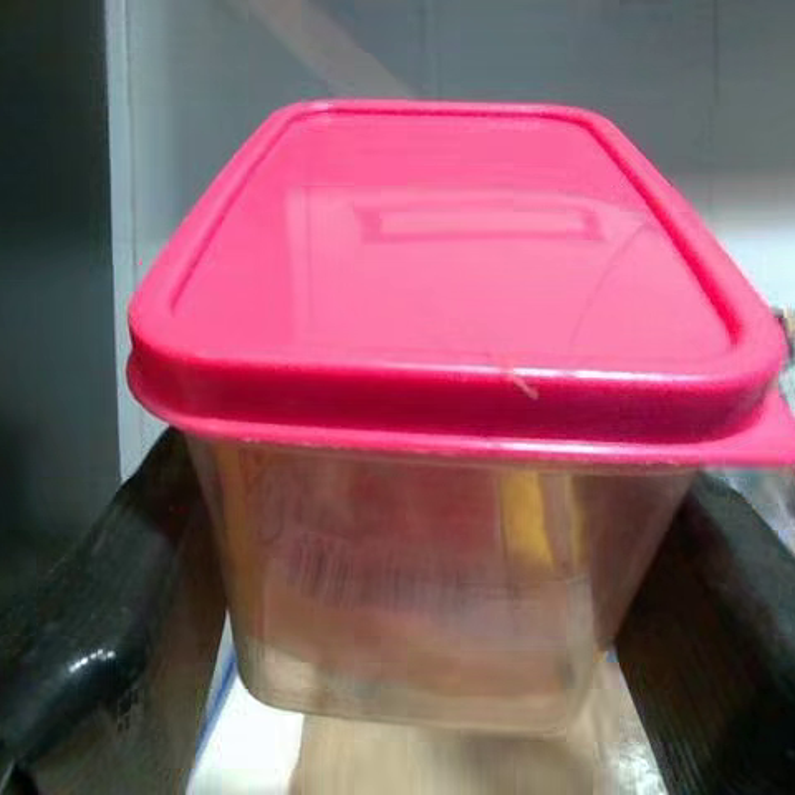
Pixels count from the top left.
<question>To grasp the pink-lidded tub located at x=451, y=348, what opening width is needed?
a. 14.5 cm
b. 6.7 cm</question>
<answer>b. 6.7 cm</answer>
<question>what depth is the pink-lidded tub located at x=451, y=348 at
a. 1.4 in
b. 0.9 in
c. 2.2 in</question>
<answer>c. 2.2 in</answer>
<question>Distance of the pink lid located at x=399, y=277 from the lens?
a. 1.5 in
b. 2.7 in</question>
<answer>b. 2.7 in</answer>
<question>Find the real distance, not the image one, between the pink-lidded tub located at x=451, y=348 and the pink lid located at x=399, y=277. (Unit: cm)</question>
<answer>1.5 cm.</answer>
